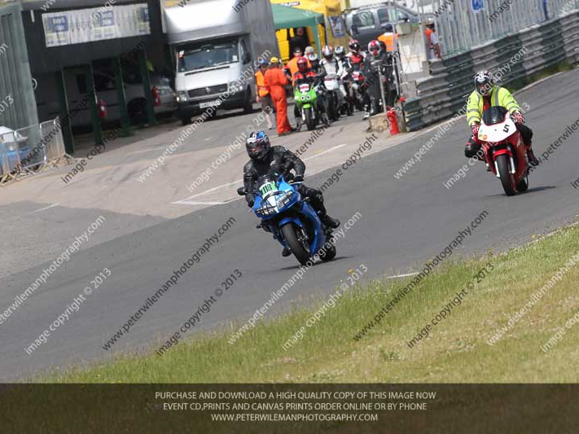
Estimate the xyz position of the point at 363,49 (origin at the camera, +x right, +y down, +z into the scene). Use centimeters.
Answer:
(306, -694, 4476)

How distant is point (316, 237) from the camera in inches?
522

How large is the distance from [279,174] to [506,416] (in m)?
7.51

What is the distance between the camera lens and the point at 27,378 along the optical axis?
9.45m

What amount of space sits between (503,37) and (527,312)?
2220 centimetres

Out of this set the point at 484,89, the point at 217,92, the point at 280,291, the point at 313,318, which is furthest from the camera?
the point at 217,92

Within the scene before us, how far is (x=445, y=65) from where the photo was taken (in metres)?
26.3

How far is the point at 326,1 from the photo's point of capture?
44.6 meters

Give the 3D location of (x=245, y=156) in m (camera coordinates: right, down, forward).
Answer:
(-1.09, -1.49, 26.74)

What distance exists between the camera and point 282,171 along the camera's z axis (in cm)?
1309

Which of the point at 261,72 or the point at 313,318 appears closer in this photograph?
the point at 313,318

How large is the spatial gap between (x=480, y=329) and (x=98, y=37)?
27516 millimetres

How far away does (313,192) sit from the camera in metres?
13.2

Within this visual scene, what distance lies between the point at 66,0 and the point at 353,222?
1861 cm

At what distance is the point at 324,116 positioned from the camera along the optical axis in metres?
28.9

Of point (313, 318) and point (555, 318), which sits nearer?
point (555, 318)

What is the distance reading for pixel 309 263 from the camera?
13.3 meters

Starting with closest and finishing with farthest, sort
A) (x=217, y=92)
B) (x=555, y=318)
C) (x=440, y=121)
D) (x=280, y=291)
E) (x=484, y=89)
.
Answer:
(x=555, y=318)
(x=280, y=291)
(x=484, y=89)
(x=440, y=121)
(x=217, y=92)

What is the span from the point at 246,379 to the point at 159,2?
30.4 meters

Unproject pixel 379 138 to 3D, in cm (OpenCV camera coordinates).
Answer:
(210, -182, 2513)

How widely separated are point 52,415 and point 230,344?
6.45 feet

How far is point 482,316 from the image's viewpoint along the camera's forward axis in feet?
27.9
